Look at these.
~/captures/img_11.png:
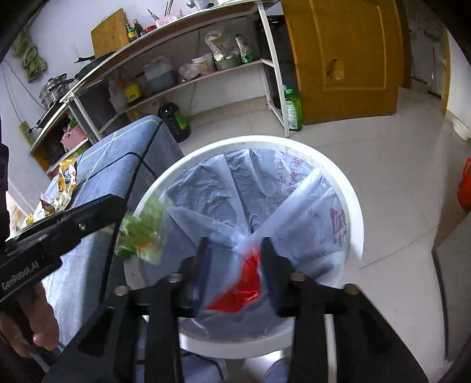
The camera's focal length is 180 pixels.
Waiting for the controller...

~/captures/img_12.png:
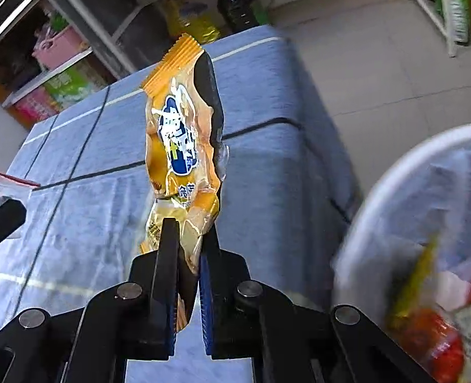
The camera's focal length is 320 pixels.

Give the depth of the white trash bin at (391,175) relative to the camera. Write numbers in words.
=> nine inches
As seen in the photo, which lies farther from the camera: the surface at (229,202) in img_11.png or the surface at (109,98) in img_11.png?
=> the surface at (109,98) in img_11.png
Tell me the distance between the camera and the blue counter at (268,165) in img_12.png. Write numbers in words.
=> ten inches
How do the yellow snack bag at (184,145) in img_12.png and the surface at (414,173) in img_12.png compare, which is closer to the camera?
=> the yellow snack bag at (184,145) in img_12.png
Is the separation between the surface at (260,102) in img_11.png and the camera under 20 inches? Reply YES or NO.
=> NO
